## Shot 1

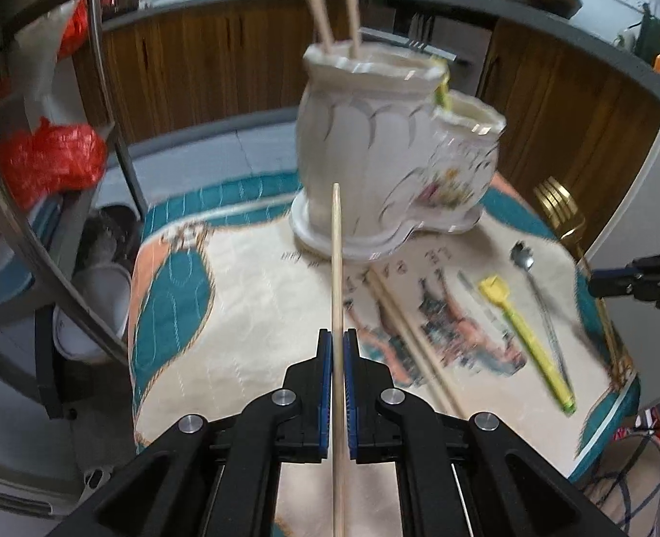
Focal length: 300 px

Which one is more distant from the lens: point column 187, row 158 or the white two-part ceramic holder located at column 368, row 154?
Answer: Point column 187, row 158
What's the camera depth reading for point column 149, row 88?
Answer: 103.8 cm
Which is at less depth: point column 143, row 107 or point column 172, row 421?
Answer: Point column 172, row 421
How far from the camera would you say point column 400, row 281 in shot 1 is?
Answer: 23.0 cm
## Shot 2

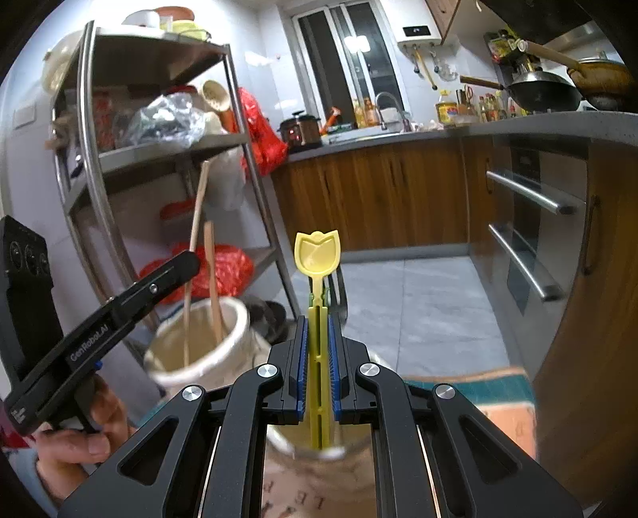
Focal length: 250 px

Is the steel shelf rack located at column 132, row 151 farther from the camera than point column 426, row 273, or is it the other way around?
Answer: Point column 426, row 273
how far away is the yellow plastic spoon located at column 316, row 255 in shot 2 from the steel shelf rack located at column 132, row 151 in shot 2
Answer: 49.7 cm
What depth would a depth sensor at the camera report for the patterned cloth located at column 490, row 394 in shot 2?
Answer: 17.8 cm
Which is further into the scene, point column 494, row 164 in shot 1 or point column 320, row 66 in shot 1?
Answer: Point column 494, row 164 in shot 1
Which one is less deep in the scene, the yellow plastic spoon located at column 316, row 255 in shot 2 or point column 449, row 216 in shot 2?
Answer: The yellow plastic spoon located at column 316, row 255 in shot 2
